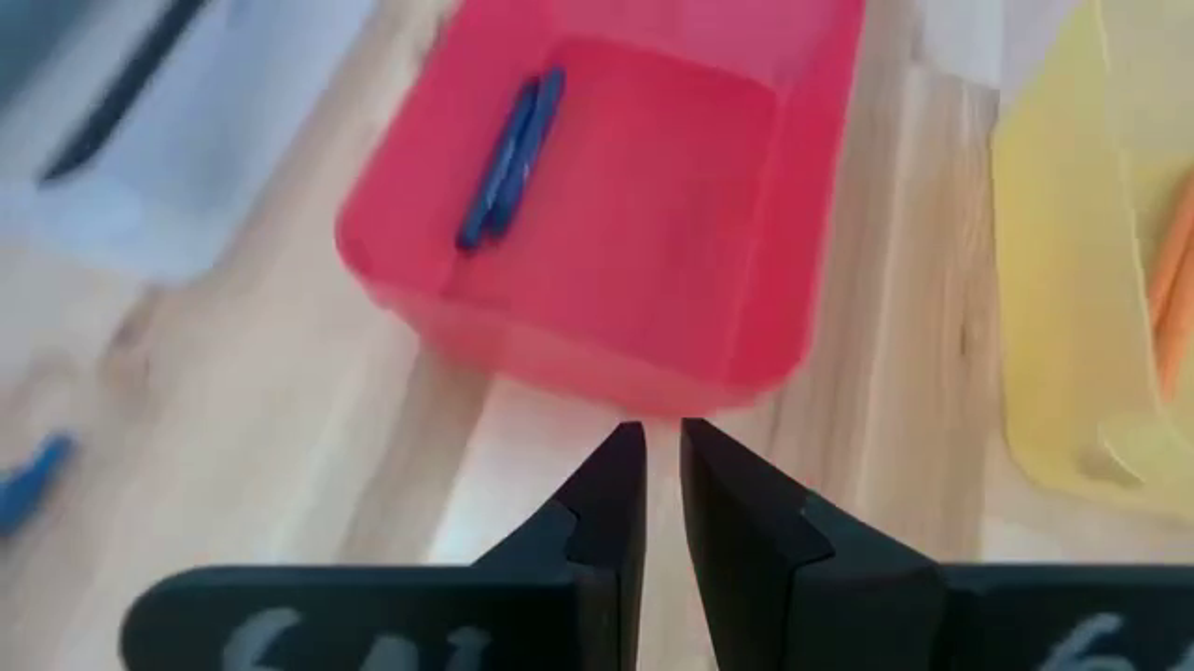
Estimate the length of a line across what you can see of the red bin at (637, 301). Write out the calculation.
Physical size ≈ 12.8 cm
Edge pixels: (379, 145), (826, 219)
Size in the image = √((826 - 379)² + (219 - 145)²) = 453 px
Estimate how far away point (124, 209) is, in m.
0.222
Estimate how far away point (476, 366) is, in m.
0.213
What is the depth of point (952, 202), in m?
0.257
